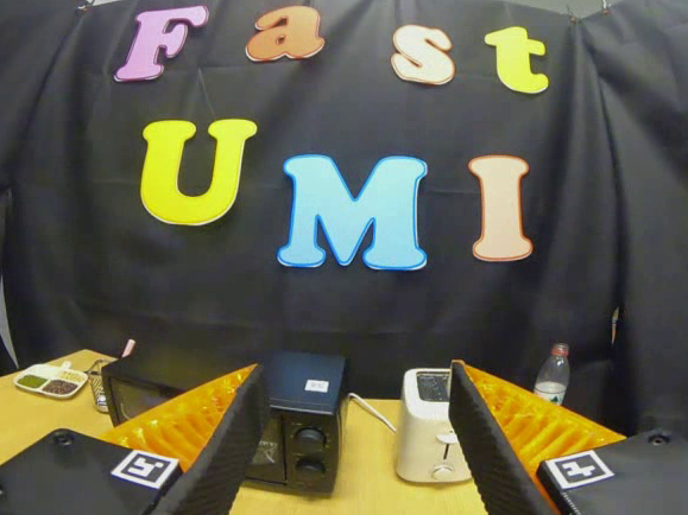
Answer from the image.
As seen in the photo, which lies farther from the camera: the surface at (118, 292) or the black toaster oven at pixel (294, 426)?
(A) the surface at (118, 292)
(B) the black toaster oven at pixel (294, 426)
(A)
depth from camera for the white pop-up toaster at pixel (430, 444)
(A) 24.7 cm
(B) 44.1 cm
(B)
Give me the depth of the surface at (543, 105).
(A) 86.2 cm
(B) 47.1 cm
(A)
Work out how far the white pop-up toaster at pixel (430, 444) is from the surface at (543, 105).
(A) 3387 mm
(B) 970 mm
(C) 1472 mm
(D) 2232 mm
(B)
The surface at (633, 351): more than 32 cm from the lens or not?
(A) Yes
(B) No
(A)
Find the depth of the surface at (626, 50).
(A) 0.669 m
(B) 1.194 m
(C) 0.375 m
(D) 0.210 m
(A)
